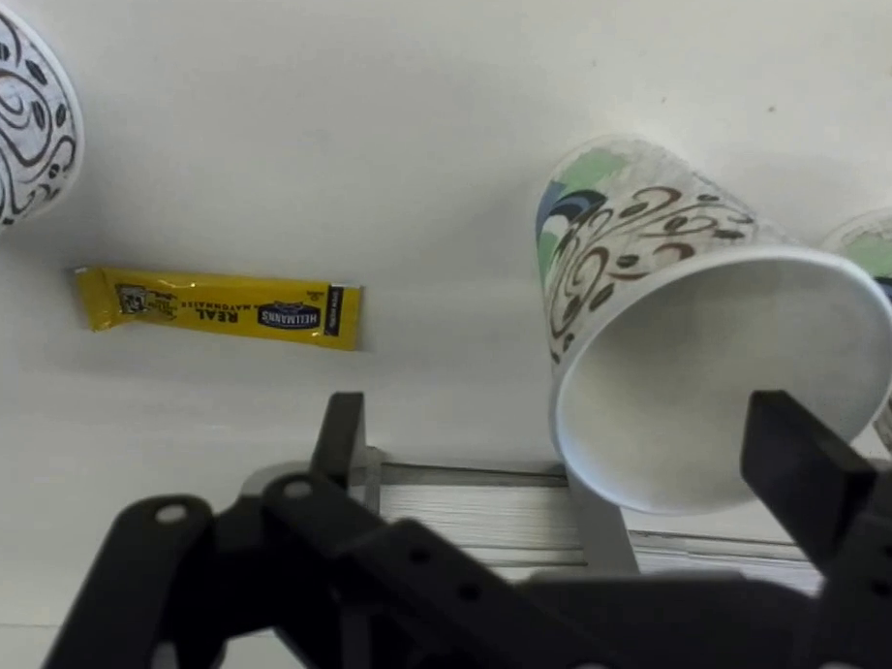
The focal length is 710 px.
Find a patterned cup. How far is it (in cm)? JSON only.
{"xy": [660, 255], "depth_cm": 16.7}
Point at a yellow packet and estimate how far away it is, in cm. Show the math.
Pixel: (272, 308)
Edges: (80, 297), (359, 318)
Apparent size = √((359 - 80)² + (318 - 297)²) = 280 px
True size ≈ 11.2 cm
Distance = focal length · true size / apparent size = 710 · 11.2 / 280 = 28.4 cm
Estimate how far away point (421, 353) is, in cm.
31.5
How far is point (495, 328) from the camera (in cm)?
30.8
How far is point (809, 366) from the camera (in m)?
0.192
